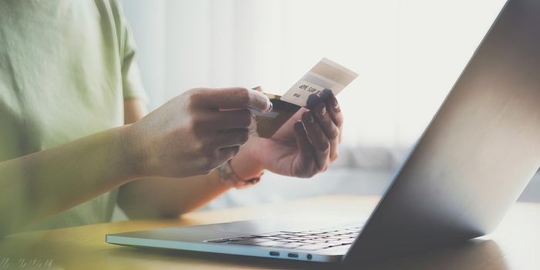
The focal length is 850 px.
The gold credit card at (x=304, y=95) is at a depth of 0.974 m.
